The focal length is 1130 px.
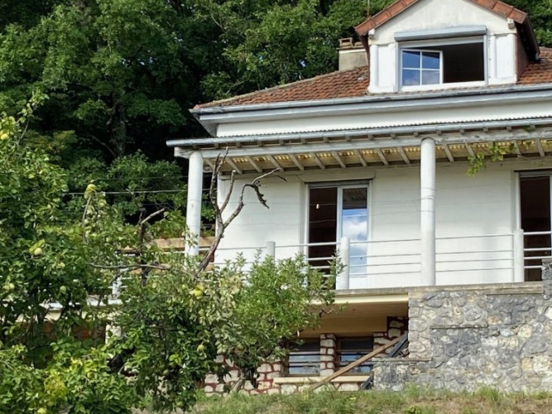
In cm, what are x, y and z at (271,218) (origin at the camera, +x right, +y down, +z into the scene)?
(-8, 22, 2261)

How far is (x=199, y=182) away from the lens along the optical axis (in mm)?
21119

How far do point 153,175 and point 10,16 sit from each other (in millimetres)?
8759

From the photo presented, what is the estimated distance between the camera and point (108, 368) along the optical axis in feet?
34.2

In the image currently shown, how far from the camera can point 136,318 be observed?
1110cm

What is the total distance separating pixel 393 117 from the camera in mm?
22304

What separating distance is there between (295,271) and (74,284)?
7.10 metres

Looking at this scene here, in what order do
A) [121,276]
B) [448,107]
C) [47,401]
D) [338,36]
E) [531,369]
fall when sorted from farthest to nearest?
[338,36], [448,107], [531,369], [121,276], [47,401]

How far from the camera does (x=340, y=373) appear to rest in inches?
745

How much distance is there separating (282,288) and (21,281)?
22.6 ft

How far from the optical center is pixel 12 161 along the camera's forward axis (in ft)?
35.8

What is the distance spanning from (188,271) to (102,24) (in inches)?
866

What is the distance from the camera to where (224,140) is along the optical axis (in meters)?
21.0

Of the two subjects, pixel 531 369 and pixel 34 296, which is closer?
pixel 34 296

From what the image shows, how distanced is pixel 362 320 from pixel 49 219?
1131 cm

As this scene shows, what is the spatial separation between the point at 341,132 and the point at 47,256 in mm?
10518

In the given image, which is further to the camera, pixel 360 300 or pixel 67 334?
pixel 360 300

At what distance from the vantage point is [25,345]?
11047 mm

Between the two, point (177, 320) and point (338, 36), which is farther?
point (338, 36)

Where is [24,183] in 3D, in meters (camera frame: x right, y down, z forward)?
(-2.42, -0.23, 10.86)

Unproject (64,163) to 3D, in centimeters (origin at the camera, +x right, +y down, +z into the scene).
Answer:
(-608, -125, 3253)

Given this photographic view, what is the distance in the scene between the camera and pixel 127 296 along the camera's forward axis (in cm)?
1126

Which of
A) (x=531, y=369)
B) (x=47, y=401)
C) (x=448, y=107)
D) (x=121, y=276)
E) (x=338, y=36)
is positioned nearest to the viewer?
(x=47, y=401)
